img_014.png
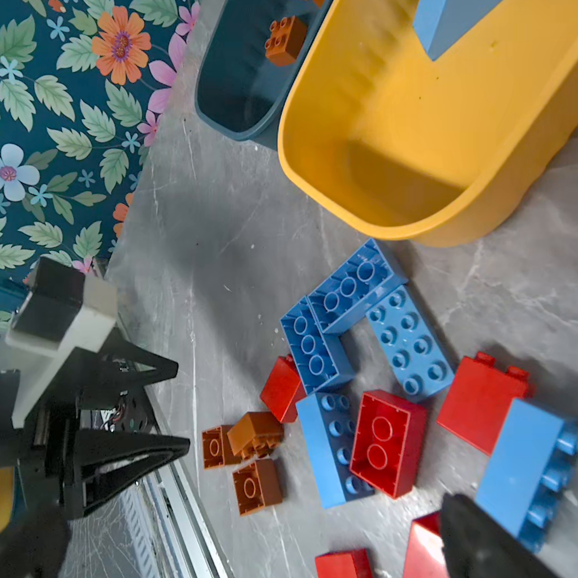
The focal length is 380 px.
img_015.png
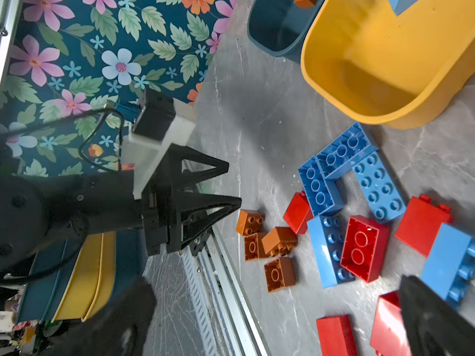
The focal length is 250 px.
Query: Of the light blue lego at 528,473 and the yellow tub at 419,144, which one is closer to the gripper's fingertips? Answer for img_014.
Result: light blue lego
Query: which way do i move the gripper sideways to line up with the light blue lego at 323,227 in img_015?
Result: right
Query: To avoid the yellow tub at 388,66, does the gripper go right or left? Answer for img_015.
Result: left
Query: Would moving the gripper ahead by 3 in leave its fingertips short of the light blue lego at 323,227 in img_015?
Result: Yes
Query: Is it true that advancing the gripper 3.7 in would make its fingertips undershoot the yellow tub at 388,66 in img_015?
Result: Yes
